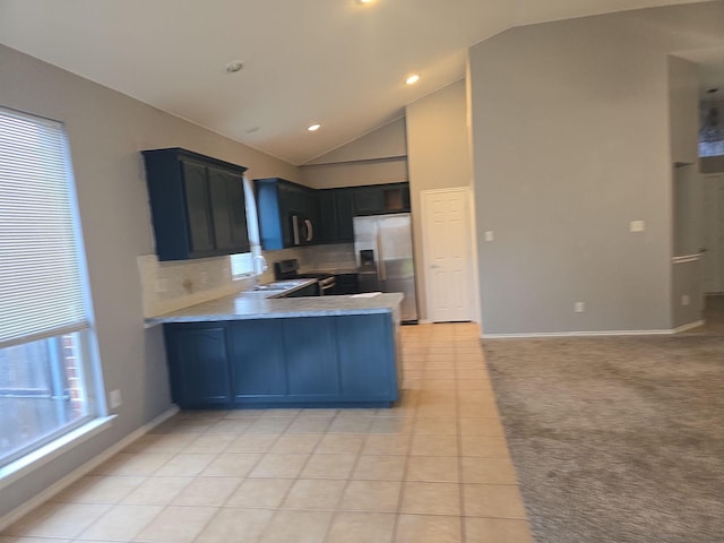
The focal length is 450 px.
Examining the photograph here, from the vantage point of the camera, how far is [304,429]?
3.31 meters

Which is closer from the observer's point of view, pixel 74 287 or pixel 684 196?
pixel 74 287

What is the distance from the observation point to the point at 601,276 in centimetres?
525

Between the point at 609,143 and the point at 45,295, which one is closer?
the point at 45,295

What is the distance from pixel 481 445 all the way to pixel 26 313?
9.36 ft

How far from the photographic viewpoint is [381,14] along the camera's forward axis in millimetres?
3707

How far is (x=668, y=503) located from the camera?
84.6 inches

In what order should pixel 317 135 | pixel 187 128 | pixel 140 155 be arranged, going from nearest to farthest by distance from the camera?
1. pixel 140 155
2. pixel 187 128
3. pixel 317 135

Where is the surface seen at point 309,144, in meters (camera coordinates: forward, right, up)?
(6.45, -0.76, 1.84)

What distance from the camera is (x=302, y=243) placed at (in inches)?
248

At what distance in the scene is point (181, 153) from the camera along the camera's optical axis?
355cm

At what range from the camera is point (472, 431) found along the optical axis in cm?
307

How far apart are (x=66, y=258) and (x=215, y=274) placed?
1768 mm

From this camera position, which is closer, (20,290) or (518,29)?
(20,290)

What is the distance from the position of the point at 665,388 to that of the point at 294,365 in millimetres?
3013

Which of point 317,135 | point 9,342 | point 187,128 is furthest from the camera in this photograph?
point 317,135

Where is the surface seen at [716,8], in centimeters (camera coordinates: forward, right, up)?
(484, 385, 286)

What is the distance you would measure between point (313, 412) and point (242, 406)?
0.65 metres

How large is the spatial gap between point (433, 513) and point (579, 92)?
16.0 feet

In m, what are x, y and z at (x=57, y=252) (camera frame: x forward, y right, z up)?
(2.81, -1.93, 0.12)

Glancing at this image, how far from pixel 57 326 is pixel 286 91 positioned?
2893mm

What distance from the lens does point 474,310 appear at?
21.9 ft

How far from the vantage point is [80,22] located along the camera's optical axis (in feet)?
8.11
